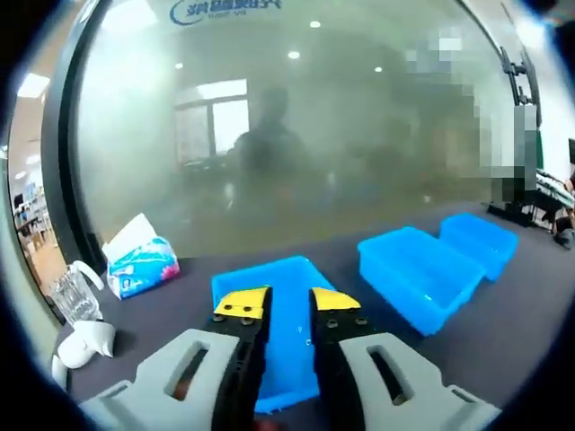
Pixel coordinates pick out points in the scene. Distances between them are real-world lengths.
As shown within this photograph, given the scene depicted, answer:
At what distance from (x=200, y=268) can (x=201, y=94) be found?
0.307 m

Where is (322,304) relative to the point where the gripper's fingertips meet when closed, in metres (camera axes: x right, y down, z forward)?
(0.017, -0.003, -0.039)

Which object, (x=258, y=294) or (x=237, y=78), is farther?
(x=237, y=78)

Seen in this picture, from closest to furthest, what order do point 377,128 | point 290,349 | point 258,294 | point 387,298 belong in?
point 258,294 → point 290,349 → point 387,298 → point 377,128

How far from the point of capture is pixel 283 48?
26.7cm

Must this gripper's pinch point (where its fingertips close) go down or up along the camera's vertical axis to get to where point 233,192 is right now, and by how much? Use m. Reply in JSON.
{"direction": "up", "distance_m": 0.079}

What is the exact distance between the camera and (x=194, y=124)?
27.6cm

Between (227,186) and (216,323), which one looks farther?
(227,186)

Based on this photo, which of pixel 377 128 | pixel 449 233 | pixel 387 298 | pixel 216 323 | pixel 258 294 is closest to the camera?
pixel 216 323

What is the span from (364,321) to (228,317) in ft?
0.196

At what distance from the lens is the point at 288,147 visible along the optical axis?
1.089 ft

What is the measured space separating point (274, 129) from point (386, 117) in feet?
0.843

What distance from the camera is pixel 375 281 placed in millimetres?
224

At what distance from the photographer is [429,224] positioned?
15.03 inches

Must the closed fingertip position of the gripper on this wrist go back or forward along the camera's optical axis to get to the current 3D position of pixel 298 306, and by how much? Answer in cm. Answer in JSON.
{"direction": "forward", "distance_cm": 8.1}

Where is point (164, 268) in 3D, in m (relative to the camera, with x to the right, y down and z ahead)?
(-0.201, 0.094, 0.237)

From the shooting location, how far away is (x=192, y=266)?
30.3cm

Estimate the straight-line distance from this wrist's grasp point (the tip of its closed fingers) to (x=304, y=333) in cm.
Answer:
9.7

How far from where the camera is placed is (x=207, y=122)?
281 millimetres

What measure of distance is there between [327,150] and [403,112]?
0.237m

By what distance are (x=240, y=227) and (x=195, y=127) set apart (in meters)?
0.205

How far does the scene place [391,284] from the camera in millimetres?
191

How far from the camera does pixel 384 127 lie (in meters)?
0.366

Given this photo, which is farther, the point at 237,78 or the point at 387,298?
the point at 237,78

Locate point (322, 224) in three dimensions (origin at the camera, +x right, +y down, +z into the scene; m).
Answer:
(0.061, 0.033, 0.397)

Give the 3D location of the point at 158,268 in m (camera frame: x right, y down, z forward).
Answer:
(-0.209, 0.094, 0.230)

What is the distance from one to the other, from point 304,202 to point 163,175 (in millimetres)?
277
